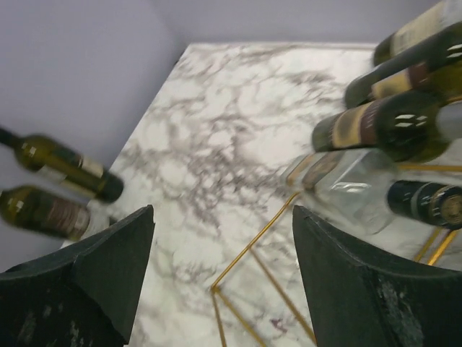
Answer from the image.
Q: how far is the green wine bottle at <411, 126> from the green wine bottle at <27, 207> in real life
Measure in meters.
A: 0.526
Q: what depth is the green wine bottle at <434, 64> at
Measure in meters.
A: 0.285
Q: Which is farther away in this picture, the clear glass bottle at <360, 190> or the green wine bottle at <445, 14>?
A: green wine bottle
